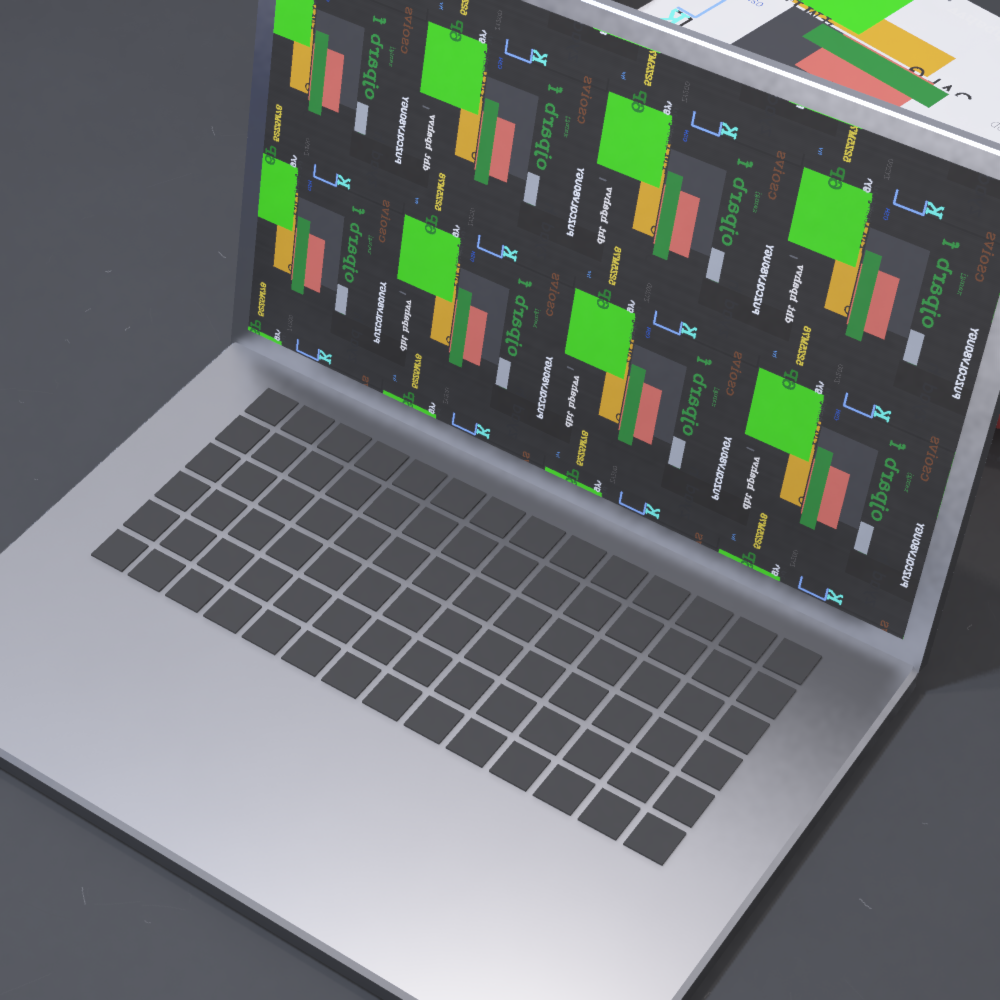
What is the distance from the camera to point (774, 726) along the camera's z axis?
85.0 centimetres

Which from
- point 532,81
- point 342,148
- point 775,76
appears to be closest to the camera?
point 775,76

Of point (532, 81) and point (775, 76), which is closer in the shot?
point (775, 76)

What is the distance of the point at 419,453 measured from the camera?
0.951 metres

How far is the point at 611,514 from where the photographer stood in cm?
92.0

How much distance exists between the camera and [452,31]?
0.871 metres

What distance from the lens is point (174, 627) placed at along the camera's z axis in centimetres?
89.2

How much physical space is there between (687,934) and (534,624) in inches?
5.74

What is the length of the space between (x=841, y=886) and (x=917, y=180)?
24.4 centimetres

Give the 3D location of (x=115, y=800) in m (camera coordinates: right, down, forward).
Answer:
(-0.137, 0.107, 0.837)

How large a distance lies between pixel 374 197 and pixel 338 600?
6.30 inches

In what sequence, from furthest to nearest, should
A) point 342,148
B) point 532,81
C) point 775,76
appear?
point 342,148 > point 532,81 > point 775,76

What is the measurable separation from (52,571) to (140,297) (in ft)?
0.567

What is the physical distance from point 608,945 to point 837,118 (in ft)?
0.949

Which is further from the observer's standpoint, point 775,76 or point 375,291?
point 375,291

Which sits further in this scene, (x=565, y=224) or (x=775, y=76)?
(x=565, y=224)

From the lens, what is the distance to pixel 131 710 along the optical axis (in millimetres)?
865

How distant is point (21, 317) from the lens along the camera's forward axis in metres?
1.033

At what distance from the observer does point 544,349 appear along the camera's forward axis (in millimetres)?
906

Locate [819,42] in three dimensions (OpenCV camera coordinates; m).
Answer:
(0.156, -0.224, 1.150)

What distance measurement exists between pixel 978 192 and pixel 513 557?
0.237 meters

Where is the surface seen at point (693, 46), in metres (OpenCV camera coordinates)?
(0.067, -0.157, 0.816)

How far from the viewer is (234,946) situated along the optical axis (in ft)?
2.651
